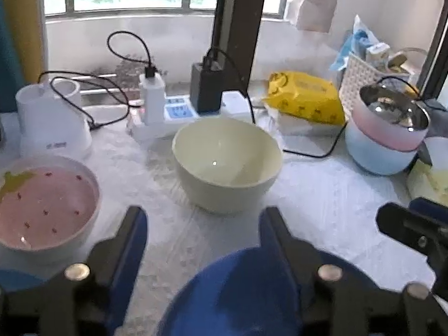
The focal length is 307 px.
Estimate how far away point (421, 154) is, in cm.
36.0
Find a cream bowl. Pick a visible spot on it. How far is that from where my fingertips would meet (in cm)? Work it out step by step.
Where the fingertips would meet: at (199, 218), depth ≈ 13.1 cm
Cream bowl: at (225, 160), depth ≈ 38.2 cm
Forward = object depth - fingertip depth = 38.2 - 13.1 = 25.1 cm
Right of the fingertips ≈ 3.2 cm
Down from the fingertips ≈ -0.8 cm
Total distance = √(forward² + right² + down²) = √(25.1² + 3.2² + (-0.8)²) = 25.3 cm
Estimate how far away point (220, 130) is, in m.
0.371
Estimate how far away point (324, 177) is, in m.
0.398
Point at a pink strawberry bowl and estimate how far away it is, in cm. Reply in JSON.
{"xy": [40, 201], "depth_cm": 29.4}
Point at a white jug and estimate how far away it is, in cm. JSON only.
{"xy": [52, 126], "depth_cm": 37.3}
